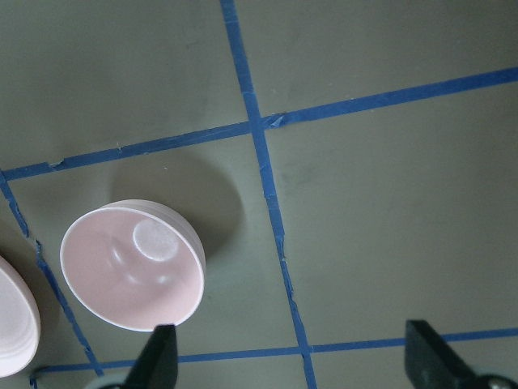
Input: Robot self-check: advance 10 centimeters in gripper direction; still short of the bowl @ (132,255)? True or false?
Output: True
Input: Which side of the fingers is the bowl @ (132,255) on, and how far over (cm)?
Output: Left: 13.7 centimeters
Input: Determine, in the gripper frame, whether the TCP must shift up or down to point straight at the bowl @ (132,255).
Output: Down
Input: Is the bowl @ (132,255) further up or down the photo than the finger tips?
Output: Up
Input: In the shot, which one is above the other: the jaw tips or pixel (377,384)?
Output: The jaw tips
